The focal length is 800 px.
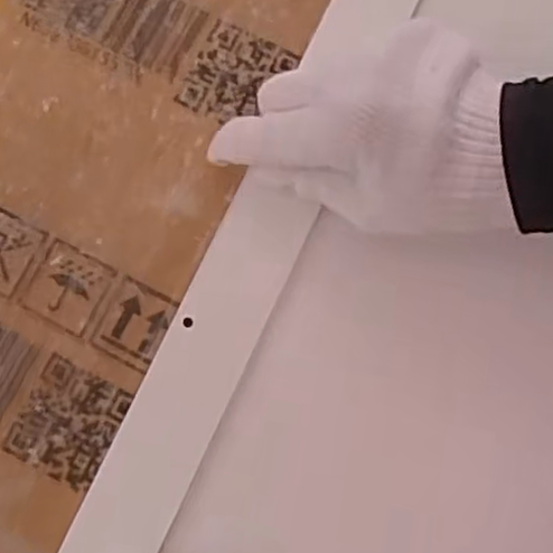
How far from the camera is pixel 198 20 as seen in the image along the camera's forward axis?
1.340ft

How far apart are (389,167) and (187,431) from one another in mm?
147

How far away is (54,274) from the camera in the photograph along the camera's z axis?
38.0 centimetres

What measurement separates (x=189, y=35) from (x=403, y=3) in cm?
10.7

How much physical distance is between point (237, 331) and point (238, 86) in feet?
0.416

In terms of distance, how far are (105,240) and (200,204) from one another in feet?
0.166

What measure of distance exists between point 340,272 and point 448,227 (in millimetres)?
56

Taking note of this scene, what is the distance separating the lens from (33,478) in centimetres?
36.2

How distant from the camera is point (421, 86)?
1.070 feet

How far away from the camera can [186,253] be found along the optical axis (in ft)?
1.285

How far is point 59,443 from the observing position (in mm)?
367

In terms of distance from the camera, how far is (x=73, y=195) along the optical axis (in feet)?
1.274

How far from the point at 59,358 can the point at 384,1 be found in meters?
0.229

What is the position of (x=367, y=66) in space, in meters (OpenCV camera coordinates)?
(0.037, -0.087, 0.333)

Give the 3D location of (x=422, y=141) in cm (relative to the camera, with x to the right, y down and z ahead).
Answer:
(5.7, -5.4, 32.6)

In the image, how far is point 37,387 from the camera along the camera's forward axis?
37.0 centimetres

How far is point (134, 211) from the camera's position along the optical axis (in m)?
0.392

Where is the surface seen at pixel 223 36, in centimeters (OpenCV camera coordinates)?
(-2.8, -12.5, 40.9)
